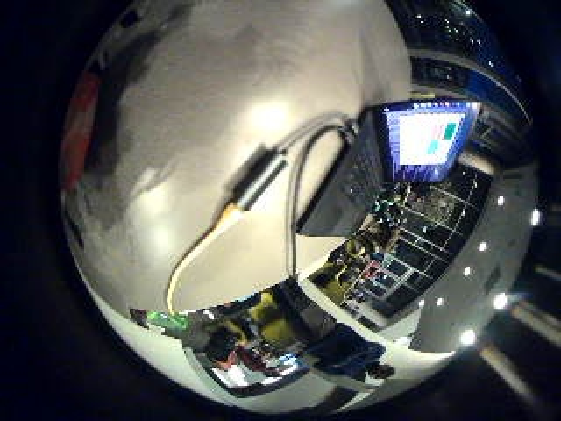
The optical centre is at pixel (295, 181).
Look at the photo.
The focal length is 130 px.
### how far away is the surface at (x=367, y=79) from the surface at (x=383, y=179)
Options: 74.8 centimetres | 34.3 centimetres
34.3 centimetres

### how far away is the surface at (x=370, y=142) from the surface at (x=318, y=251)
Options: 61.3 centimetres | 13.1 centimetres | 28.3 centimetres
28.3 centimetres

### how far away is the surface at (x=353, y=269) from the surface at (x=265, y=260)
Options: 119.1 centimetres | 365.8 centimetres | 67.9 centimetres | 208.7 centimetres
365.8 centimetres

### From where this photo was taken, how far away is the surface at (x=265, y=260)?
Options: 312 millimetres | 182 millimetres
182 millimetres

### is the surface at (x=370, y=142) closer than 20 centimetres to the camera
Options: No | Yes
No

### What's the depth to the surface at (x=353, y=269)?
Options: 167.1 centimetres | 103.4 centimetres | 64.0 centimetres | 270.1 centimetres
270.1 centimetres

